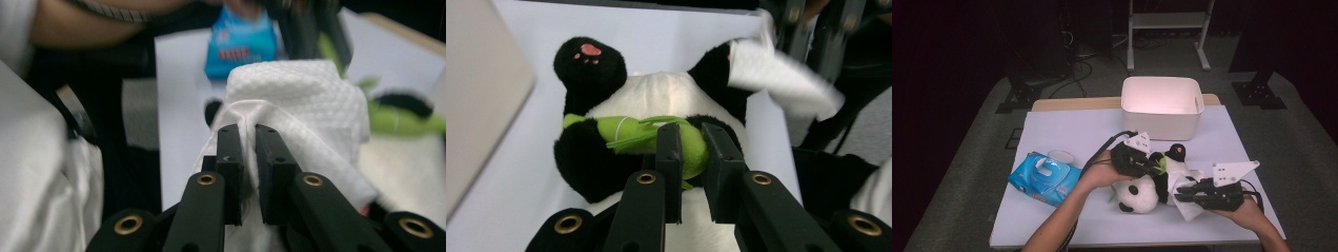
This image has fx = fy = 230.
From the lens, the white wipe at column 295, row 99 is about 124mm away.
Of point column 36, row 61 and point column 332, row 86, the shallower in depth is point column 332, row 86.
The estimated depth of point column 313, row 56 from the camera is 125mm.
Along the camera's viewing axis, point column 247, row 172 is 95mm out.
